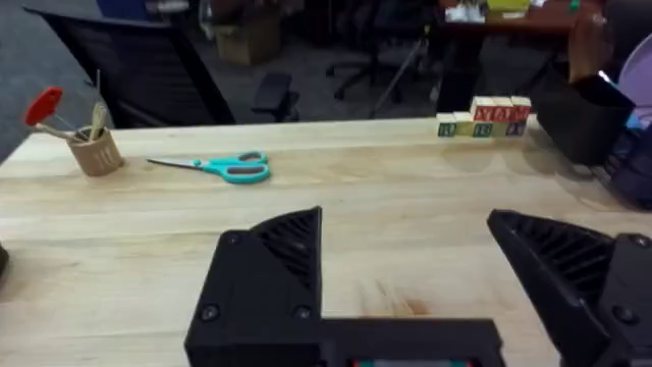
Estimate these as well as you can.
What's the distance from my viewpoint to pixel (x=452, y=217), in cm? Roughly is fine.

50 centimeters

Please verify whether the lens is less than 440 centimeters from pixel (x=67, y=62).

yes

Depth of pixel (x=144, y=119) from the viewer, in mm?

1142 millimeters

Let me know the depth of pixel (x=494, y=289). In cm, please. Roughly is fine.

42 centimeters

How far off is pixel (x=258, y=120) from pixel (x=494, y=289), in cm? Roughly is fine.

211 centimeters

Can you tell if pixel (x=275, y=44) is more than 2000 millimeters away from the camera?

yes

